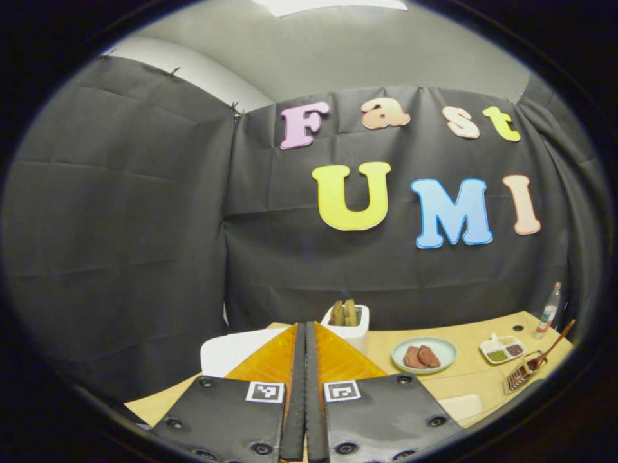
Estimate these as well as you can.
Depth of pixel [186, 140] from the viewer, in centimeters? 83.1 cm
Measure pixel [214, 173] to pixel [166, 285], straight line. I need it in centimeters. 72.3 cm
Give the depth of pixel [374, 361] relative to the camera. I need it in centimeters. 46.1 cm
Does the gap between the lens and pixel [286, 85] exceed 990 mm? Yes
